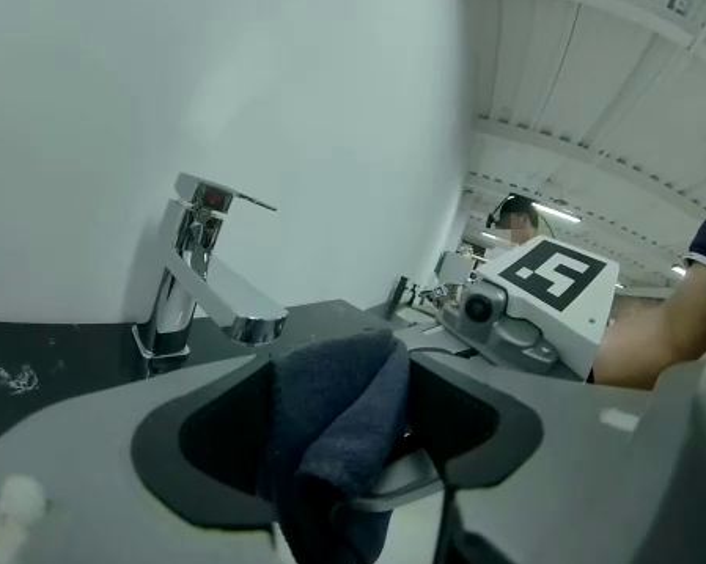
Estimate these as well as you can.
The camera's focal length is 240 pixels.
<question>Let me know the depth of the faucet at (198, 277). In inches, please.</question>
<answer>5.6in.</answer>
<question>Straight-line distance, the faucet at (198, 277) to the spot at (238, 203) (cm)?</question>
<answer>17.3cm.</answer>
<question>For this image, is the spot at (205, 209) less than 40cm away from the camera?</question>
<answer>Yes.</answer>
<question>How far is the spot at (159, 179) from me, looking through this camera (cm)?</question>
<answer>17.6cm.</answer>
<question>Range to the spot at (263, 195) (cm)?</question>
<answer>30.6cm.</answer>
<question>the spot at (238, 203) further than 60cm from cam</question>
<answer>No.</answer>
